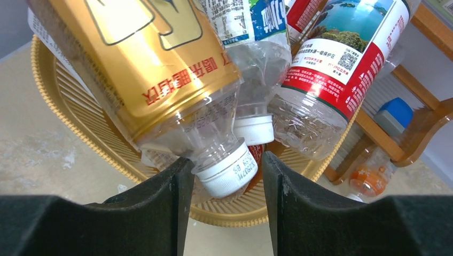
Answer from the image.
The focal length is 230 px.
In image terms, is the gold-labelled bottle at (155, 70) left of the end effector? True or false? True
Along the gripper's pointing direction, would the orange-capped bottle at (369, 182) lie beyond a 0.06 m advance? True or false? True
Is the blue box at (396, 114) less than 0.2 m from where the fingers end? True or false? False
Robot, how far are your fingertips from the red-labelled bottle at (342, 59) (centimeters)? The distance from the fingertips to the red-labelled bottle at (342, 59) is 10.2 cm.
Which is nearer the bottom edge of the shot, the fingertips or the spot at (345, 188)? The spot at (345, 188) is nearer the bottom of the shot than the fingertips.
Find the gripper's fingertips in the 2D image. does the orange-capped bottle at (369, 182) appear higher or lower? The orange-capped bottle at (369, 182) is lower in the 2D image.
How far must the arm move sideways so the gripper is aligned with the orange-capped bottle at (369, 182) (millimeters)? The side-to-side move that centers the gripper on the orange-capped bottle at (369, 182) is 274 mm right.
